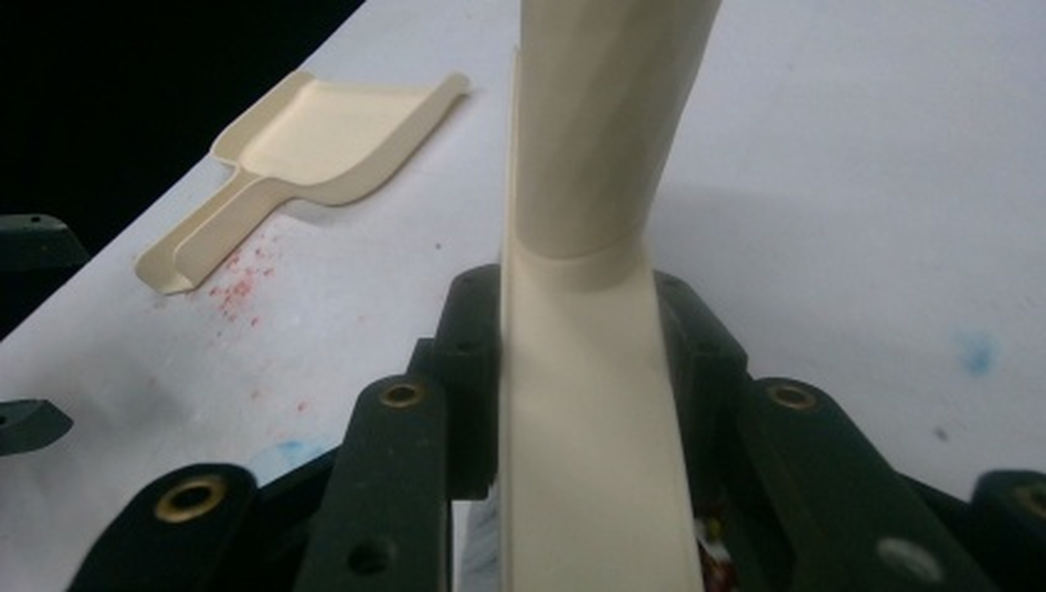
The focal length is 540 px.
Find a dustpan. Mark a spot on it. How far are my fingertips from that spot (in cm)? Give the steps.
Where the fingertips would meet: at (564, 337), depth ≈ 11.2 cm
Dustpan: at (317, 144), depth ≈ 33.7 cm
Forward = object depth - fingertip depth = 33.7 - 11.2 = 22.5 cm
Right of the fingertips ≈ -13.8 cm
Down from the fingertips ≈ -10.5 cm
Distance = √(forward² + right² + down²) = √(22.5² + (-13.8)² + (-10.5)²) = 28.4 cm
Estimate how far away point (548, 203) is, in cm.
9.2
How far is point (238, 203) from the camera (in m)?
0.29
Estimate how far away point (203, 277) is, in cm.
28.8
